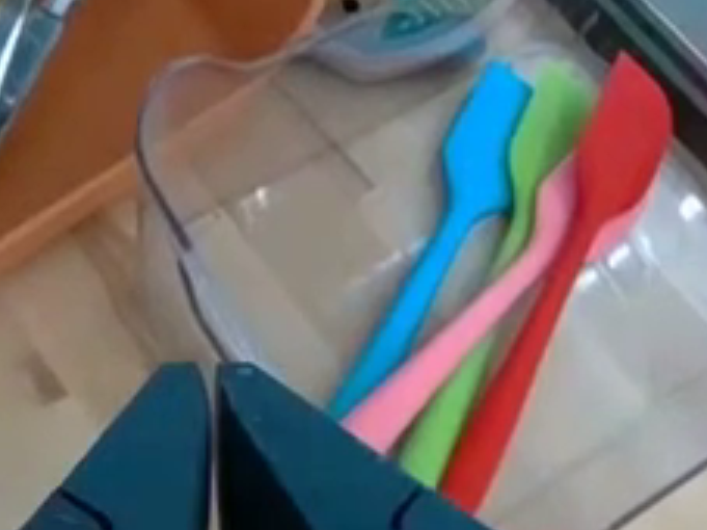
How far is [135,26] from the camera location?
401 mm

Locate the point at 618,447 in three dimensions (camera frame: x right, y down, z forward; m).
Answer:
(0.092, 0.066, 0.397)

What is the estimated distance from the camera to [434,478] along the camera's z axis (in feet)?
1.182

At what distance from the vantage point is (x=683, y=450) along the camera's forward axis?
1.328 ft

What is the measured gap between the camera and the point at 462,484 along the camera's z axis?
0.362m

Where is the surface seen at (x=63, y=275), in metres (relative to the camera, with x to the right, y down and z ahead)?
(-0.104, 0.004, 0.357)

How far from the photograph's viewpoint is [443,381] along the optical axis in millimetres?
371

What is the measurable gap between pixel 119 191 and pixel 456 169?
0.135 meters

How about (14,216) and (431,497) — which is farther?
(14,216)

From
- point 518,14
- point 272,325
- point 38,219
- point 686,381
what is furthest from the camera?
point 518,14

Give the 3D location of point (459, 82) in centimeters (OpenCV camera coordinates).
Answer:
(4.2, -7.6, 43.9)

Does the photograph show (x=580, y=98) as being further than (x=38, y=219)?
Yes

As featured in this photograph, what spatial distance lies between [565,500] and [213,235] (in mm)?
156

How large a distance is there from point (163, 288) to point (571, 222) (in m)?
0.156

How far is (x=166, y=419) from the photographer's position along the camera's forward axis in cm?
8.8

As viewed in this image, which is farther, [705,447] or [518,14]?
[518,14]

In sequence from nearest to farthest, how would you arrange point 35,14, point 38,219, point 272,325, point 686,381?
point 38,219
point 35,14
point 272,325
point 686,381

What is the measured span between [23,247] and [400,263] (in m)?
0.147

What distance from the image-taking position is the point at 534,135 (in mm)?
424

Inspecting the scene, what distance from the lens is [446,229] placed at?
402mm

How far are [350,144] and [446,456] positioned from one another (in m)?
0.127

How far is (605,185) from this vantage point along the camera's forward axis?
0.414 metres
